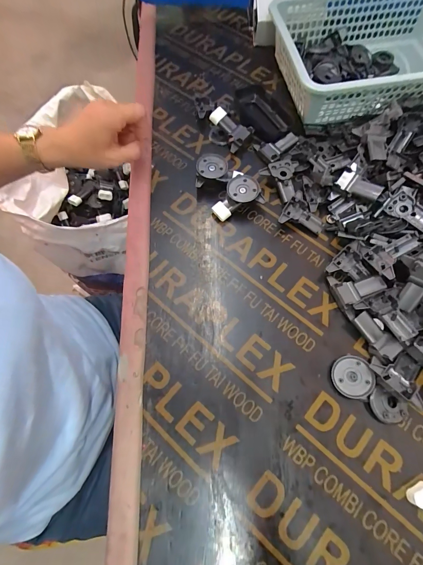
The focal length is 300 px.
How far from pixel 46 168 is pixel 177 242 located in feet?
0.618

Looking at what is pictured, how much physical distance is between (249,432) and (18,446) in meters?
0.210

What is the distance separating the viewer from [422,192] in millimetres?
384

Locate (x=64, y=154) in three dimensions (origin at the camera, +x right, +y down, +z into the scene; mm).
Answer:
(-184, -159, 369)

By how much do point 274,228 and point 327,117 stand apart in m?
0.206

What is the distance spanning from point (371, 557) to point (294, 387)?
0.154 metres

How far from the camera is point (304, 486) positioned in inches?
11.33

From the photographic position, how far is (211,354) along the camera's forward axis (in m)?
0.338

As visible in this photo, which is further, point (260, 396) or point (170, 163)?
point (170, 163)

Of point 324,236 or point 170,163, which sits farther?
point 170,163

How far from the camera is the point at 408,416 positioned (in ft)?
1.007

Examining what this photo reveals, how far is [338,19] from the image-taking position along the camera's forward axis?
0.505 meters

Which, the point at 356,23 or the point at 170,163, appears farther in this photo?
the point at 356,23

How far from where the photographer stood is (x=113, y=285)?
0.658 m

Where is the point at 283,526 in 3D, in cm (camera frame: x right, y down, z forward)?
(6.8, 22.8, 27.6)

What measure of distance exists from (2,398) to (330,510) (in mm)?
305

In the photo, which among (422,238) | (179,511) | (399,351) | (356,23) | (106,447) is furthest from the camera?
(356,23)

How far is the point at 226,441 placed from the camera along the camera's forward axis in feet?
1.002

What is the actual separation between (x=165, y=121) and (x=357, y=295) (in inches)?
15.60

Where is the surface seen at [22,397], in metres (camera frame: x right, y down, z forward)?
(-0.154, 0.093, 0.240)

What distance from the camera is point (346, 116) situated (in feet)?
1.496

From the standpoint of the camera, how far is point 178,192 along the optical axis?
0.423 metres

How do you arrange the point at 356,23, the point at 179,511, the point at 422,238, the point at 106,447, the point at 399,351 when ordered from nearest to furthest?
the point at 179,511 < the point at 399,351 < the point at 422,238 < the point at 106,447 < the point at 356,23
